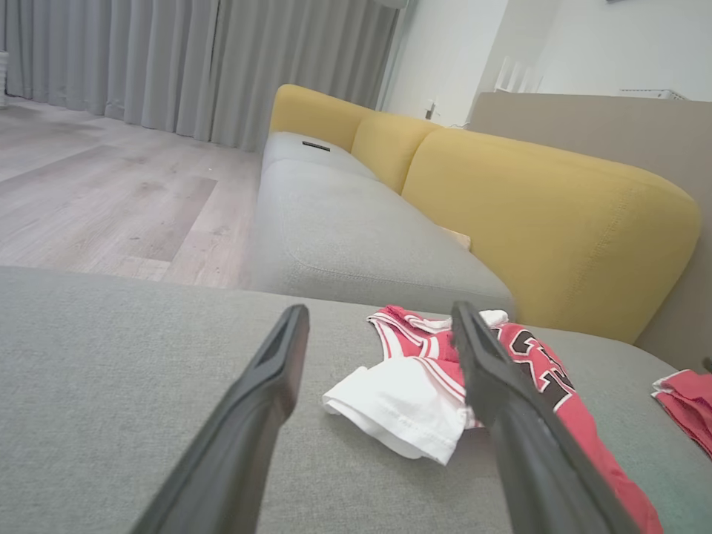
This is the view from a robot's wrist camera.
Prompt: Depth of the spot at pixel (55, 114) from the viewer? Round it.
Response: 278cm

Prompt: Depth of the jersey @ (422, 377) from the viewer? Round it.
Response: 28cm

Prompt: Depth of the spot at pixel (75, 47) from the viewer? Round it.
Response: 299cm

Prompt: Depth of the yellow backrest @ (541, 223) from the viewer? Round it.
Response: 86cm

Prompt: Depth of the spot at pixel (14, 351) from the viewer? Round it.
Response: 27cm

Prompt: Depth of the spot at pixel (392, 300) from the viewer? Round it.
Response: 70cm

